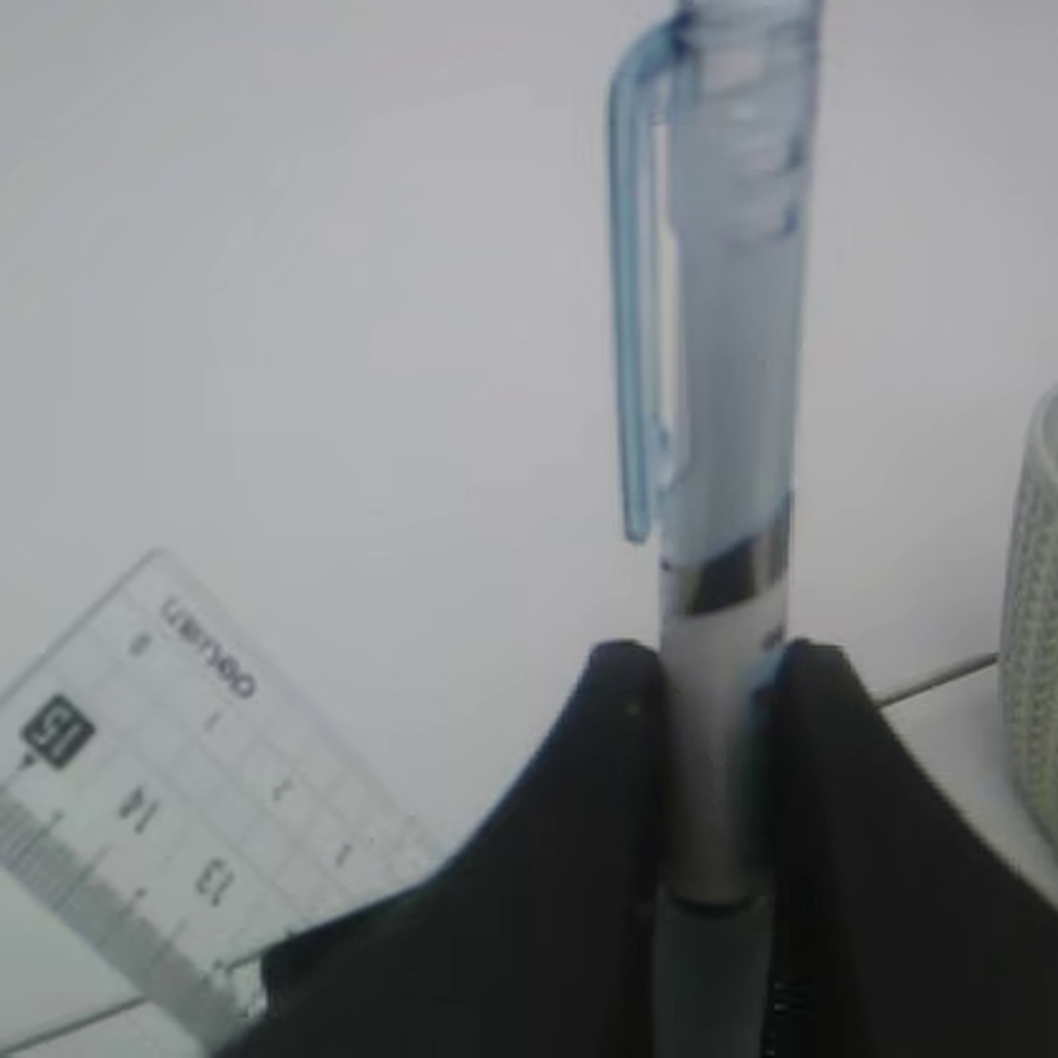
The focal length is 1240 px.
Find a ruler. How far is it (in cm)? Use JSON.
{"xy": [165, 796], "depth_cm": 11.7}
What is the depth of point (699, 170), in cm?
9.4
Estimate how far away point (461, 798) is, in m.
0.269
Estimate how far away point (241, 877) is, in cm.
12.1
